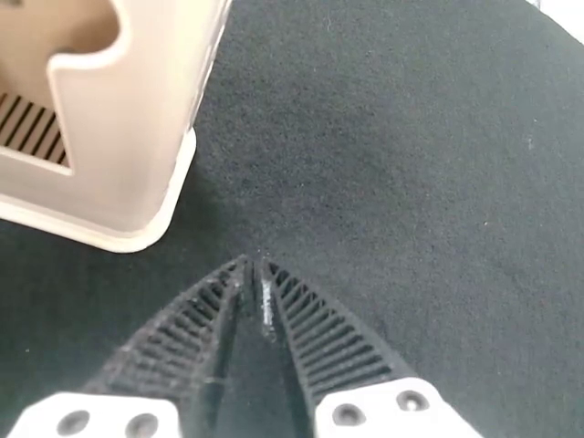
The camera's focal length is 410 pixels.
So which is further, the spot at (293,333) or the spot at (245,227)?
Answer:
the spot at (245,227)
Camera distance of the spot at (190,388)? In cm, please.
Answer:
8.8 cm
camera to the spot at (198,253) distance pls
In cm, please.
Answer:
20.6 cm
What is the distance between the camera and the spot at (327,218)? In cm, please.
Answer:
23.9 cm
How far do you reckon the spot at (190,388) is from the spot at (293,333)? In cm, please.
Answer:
2.8 cm
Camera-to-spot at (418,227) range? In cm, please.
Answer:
26.0 cm
